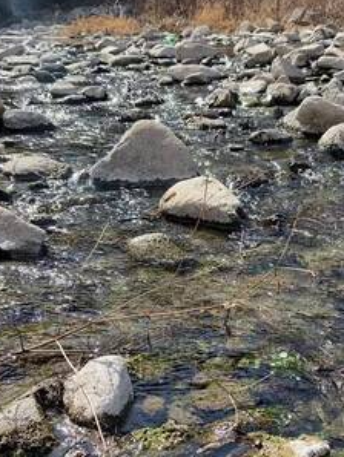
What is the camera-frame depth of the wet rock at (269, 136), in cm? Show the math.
Edges: (247, 138), (292, 135)
Real span parallel to the image plane ≈ 38.4 cm
Apparent span = √((292 - 247)² + (138 - 135)²) = 45 px
Focal length ≈ 790 px
Distance from the camera = focal length · real span / apparent span = 790 · 38.4 / 45 = 674.1 cm
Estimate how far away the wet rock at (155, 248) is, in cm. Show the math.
Edges: (127, 252), (187, 252)
Real span parallel to the image plane ≈ 32.7 cm
Apparent span = 187 - 127 = 60 px
Distance from the camera = focal length · real span / apparent span = 790 · 32.7 / 60 = 430.6 cm
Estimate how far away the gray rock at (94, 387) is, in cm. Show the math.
Edges: (102, 355), (102, 427)
Real span parallel to the image plane ≈ 24.8 cm
Apparent span = 427 - 355 = 72 px
Distance from the camera = focal length · real span / apparent span = 790 · 24.8 / 72 = 272.1 cm
